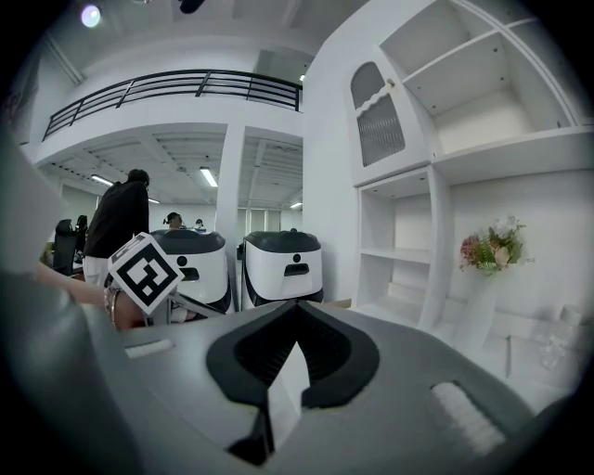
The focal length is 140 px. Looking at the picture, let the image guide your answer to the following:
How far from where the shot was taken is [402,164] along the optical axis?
1.050 ft

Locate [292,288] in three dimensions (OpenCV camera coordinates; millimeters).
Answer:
(-29, 336, 819)

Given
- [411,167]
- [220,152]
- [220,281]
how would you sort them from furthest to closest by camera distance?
[220,152] → [220,281] → [411,167]

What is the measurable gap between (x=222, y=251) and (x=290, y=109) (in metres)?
2.204

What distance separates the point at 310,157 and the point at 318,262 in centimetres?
114.8

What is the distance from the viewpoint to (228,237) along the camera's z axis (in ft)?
4.491

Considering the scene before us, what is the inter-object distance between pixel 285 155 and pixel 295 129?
86.4 cm

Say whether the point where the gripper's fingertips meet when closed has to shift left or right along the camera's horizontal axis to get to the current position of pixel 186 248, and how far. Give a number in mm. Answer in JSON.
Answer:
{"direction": "left", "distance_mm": 562}

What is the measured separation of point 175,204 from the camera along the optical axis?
15.454 ft

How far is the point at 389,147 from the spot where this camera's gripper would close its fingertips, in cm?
50.1

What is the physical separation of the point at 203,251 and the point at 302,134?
1780 millimetres

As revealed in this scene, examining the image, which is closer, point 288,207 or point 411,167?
point 411,167

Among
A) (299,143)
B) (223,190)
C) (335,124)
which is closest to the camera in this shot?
(335,124)

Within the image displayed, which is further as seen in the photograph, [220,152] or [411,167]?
[220,152]

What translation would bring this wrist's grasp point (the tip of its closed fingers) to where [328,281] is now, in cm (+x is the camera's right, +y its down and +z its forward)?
(26.0, 34.6, 101.3)

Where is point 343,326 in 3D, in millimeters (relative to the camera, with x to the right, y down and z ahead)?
(26, 52, 68)

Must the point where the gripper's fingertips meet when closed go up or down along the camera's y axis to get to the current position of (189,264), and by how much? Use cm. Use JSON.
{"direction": "down", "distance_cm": 10.8}

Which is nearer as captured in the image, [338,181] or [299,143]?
[338,181]

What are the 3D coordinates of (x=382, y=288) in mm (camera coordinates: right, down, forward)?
(393, 252, 567)

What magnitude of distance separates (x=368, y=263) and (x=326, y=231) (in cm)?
65.9

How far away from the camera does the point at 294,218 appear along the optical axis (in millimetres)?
6165

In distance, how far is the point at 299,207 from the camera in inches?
233.98

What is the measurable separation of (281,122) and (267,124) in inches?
7.51

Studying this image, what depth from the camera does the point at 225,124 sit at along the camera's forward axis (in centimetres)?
128.2

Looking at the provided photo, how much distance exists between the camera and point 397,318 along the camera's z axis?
397mm

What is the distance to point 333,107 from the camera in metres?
0.953

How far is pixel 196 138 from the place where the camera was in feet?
5.564
